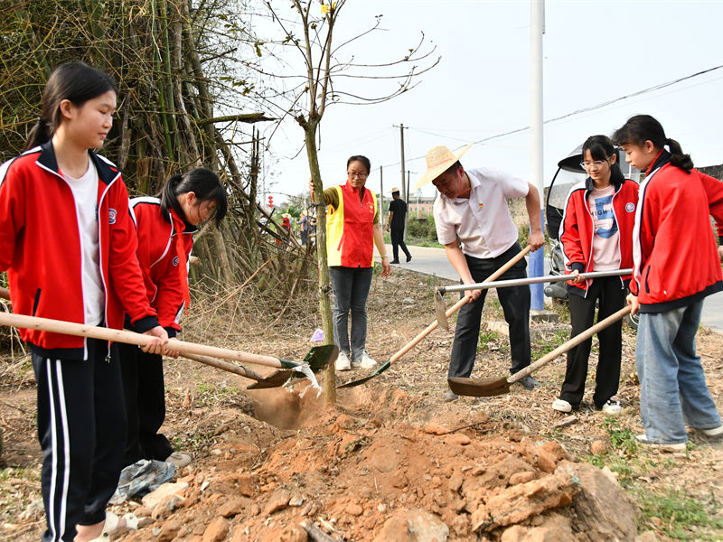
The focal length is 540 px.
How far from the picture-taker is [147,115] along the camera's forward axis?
622cm

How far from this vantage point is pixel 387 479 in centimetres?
235

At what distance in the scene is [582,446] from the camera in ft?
9.58

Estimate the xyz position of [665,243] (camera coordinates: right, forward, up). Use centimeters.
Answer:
(151, 265, 14)

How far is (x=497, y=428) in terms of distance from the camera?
3.01m

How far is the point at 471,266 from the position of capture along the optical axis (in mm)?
3897

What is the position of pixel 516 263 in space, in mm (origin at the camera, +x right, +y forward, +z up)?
(1090, 3779, 54)

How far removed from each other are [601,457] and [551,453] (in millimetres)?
538

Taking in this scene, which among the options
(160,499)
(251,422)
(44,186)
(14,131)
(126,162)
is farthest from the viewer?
(126,162)

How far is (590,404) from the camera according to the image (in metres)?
3.51

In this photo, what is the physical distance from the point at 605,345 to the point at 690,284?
777 mm

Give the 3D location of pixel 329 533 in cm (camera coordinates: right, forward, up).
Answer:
(-12, 204, -99)

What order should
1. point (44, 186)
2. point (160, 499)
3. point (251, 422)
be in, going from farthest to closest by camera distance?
point (251, 422), point (160, 499), point (44, 186)

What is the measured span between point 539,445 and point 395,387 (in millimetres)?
1668

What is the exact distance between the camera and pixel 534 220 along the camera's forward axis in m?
3.80

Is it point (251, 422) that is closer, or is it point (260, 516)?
point (260, 516)

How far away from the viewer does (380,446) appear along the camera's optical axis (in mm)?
2602

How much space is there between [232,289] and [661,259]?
15.1ft

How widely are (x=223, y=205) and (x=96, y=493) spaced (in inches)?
55.4

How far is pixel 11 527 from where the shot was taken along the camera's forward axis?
242 cm

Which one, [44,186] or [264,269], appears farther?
[264,269]

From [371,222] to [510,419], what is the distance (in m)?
2.14

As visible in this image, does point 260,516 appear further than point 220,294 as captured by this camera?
No
